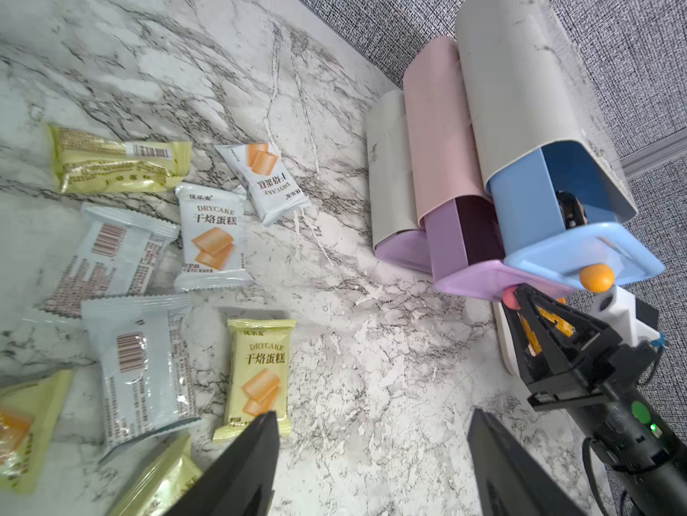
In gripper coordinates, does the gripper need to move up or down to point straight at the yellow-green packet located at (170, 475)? In the gripper frame, pointing straight at the yellow-green packet located at (170, 475) requires the gripper to move down.
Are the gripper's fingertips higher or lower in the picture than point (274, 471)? The gripper's fingertips are higher in the picture.
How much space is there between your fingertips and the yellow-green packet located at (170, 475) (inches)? The fingertips are 5.8in from the yellow-green packet located at (170, 475).
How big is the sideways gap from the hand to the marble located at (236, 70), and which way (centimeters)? Should be 14.4cm left.
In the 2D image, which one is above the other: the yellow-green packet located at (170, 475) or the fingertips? In the 2D image, the fingertips are above the yellow-green packet located at (170, 475).
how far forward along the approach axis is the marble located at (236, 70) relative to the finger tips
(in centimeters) About 30.3cm, forward only.
